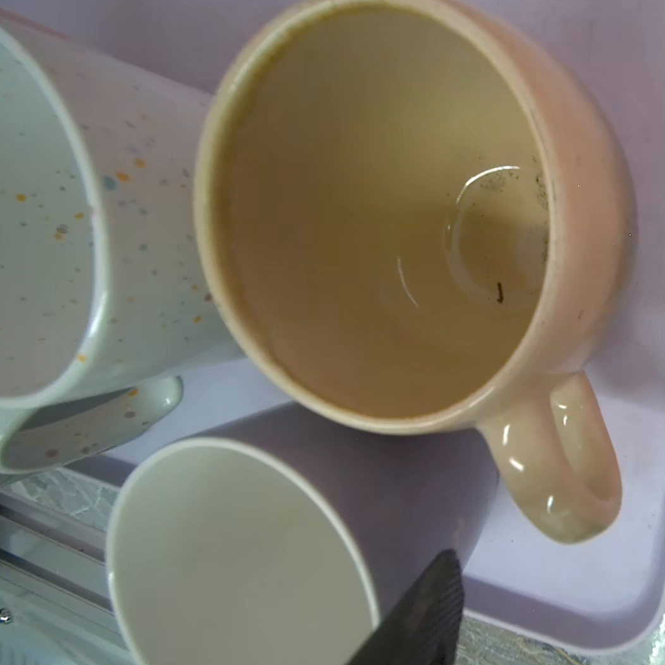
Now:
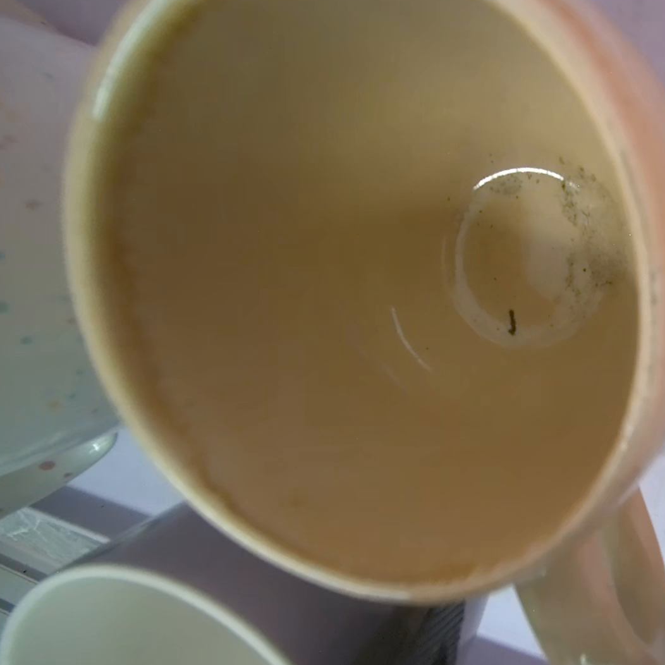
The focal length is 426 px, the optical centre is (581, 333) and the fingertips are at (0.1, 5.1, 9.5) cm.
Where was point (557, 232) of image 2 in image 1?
[534, 217]
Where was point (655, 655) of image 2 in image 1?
[606, 508]
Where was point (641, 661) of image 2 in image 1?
[594, 510]
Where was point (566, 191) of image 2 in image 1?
[539, 184]
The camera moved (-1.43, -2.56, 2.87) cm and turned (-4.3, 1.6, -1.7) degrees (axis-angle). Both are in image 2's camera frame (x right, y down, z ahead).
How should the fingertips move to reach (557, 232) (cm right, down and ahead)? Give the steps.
In image 1: (534, 217)
Lens distortion: small
Without the rotation = (534, 217) rotated by (4.3, -1.6, 1.7) degrees = (525, 180)
Disparity in y = 180 - 232 = -52 px
Pixels from centre = 180 - 333 = -153 px
Depth = (focal length · move down - pixels from centre · move ahead) / disparity = (426 · (-2.56) - (-153) · 2.87) / (-52) = (-1090.56 - (-439.11)) / (-52) = -651.45 / (-52) = 12.5 cm
Right of the camera ≈ -0.7 cm
Down from the camera ≈ -2.8 cm
Offset = (right, down, depth) - fingertips = (-0.7, -2.8, 12.5) - (0.1, 5.1, 9.5) = (-0.8, -7.9, 3.0) cm
Between the fingers? no
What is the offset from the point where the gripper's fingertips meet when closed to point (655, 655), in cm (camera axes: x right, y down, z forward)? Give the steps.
In image 1: (606, 508)
Lens distortion: small
Without the rotation = (606, 508) rotated by (4.3, -1.6, 1.7) degrees = (589, 472)
Disparity in y = 472 - 655 = -183 px
Pixels from centre = 472 - 333 = 139 px
Depth = (focal length · move down - pixels from centre · move ahead) / disparity = (426 · (-2.56) - 139 · 2.87) / (-183) = (-1090.56 - 398.93) / (-183) = -1489.49 / (-183) = 8.1 cm
Right of the camera ≈ 1.4 cm
Down from the camera ≈ 5.7 cm
Offset = (right, down, depth) - fingertips = (1.4, 5.7, 8.1) - (0.1, 5.1, 9.5) = (1.3, 0.6, -1.4) cm
Between the fingers? yes
